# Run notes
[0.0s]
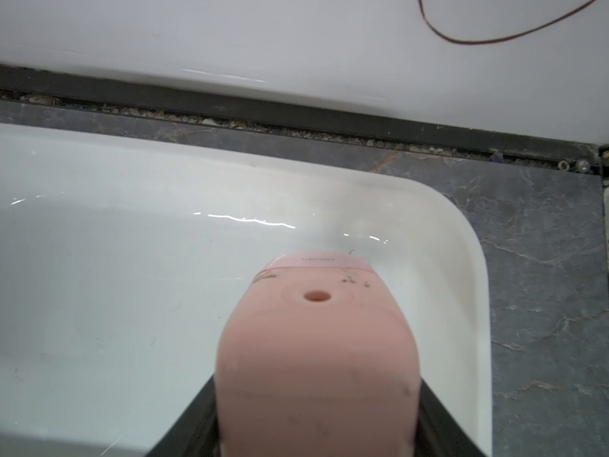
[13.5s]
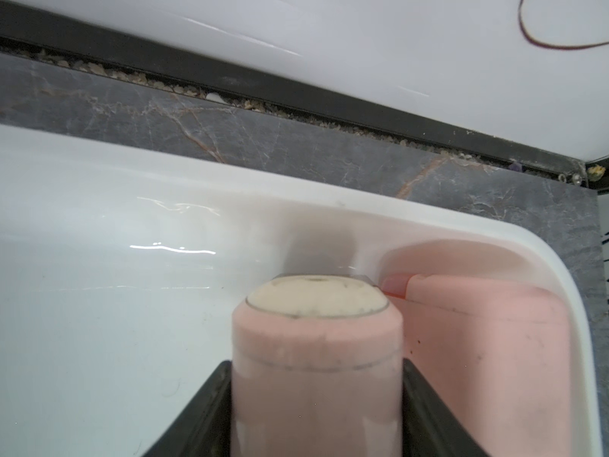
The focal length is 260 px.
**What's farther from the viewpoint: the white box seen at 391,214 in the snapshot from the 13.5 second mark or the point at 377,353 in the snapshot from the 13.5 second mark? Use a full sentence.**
Checking the white box seen at 391,214 in the snapshot from the 13.5 second mark against the point at 377,353 in the snapshot from the 13.5 second mark, the farther from the camera turns out to be the white box seen at 391,214 in the snapshot from the 13.5 second mark.

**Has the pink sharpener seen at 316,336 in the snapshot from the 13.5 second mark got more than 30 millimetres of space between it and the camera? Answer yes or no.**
Yes.

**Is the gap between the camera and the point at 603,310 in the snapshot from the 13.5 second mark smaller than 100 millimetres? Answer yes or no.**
No.

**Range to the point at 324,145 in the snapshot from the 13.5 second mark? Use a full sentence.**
The point at 324,145 in the snapshot from the 13.5 second mark appears at a camera distance of 175 millimetres.

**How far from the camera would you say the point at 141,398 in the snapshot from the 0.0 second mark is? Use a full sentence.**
The distance from the camera to the point at 141,398 in the snapshot from the 0.0 second mark is 188 millimetres.

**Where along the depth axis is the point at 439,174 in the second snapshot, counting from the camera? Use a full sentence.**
The z-distance from the camera to the point at 439,174 in the second snapshot is 196 millimetres.

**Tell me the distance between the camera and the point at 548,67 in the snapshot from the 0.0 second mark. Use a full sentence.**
The distance from the camera to the point at 548,67 in the snapshot from the 0.0 second mark is 178 millimetres.

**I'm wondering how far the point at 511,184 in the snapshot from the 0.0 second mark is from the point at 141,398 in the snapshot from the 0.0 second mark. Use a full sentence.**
Measured point to point, the point at 141,398 in the snapshot from the 0.0 second mark and the point at 511,184 in the snapshot from the 0.0 second mark are 336 millimetres apart.

